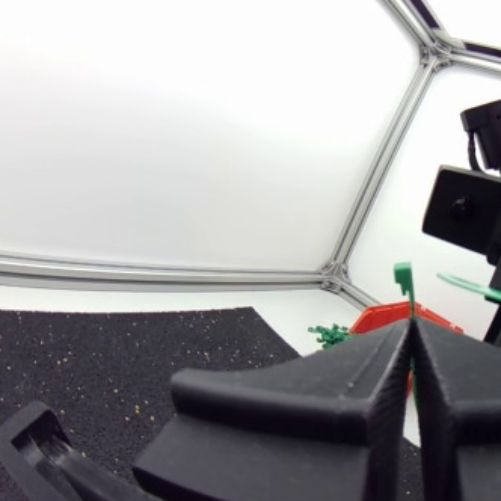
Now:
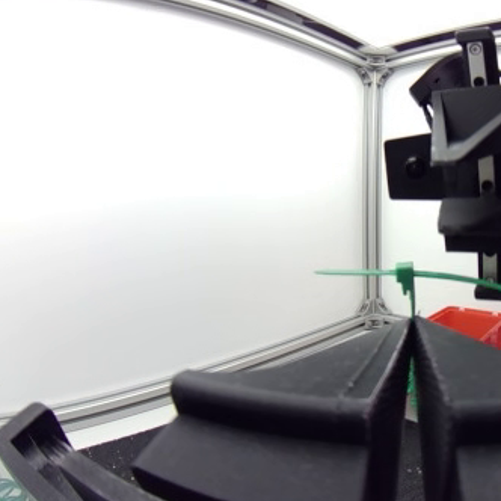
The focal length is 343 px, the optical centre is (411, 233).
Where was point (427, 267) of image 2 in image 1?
[403, 257]
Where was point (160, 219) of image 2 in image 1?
[181, 104]
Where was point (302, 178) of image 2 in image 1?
[327, 124]
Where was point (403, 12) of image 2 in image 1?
[494, 19]
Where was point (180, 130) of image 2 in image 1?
[240, 26]
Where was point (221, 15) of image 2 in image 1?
out of view
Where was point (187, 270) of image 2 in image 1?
[184, 166]
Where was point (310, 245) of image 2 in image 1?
[305, 189]
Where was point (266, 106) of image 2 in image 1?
[327, 41]
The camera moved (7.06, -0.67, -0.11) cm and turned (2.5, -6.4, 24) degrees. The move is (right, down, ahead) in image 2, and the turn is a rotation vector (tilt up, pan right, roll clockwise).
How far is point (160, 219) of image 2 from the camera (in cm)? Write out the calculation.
In image 1: (181, 104)
Lens distortion: too large to triangulate
Estimated depth ≈ 50.3 cm
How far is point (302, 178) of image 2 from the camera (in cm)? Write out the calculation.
In image 1: (327, 124)
Lens distortion: too large to triangulate
Estimated depth ≈ 79.9 cm
